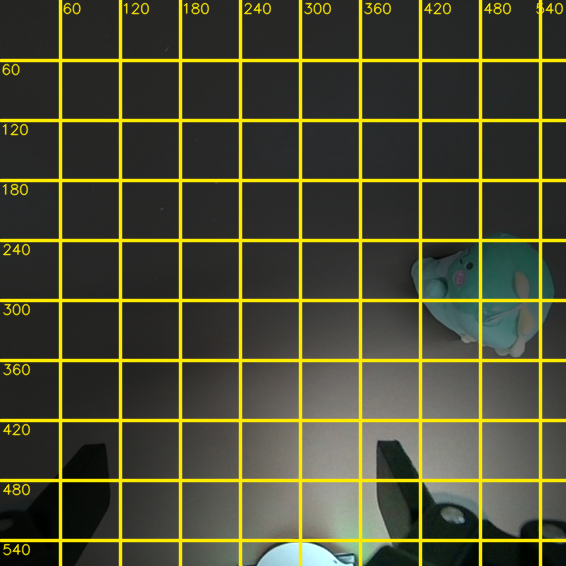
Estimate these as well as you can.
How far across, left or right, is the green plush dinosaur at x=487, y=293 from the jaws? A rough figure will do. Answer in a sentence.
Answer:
Relative to the jaws, the side-to-side position of the green plush dinosaur at x=487, y=293 is 23cm to the right.
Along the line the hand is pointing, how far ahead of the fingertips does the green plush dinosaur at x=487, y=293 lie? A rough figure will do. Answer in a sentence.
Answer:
The approach depth from the fingertips to the green plush dinosaur at x=487, y=293 is about 30cm.
